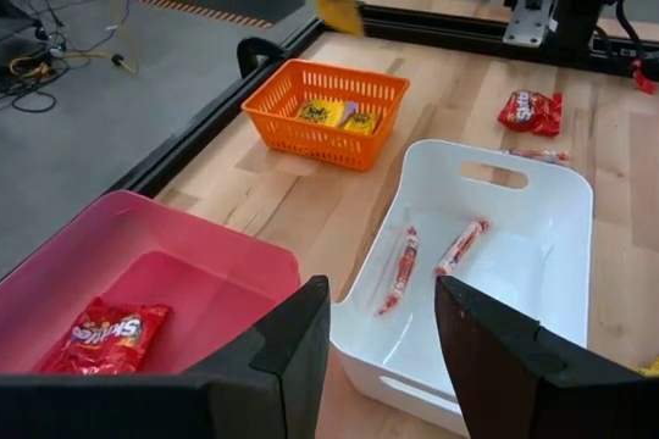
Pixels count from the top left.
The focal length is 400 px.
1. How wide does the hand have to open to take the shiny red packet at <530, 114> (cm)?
6.5 centimeters
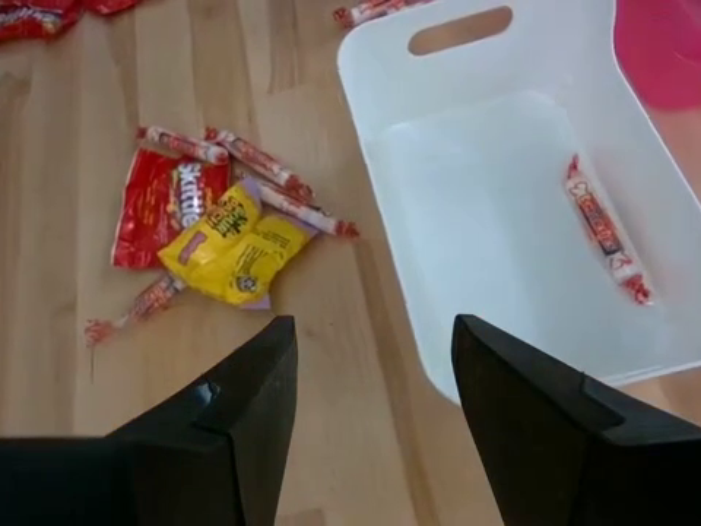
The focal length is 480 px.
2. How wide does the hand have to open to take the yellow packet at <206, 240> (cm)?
2.4 centimeters
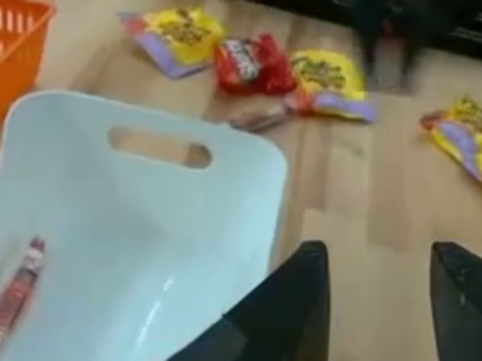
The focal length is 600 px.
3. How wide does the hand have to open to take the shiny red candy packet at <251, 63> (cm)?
6.0 centimeters
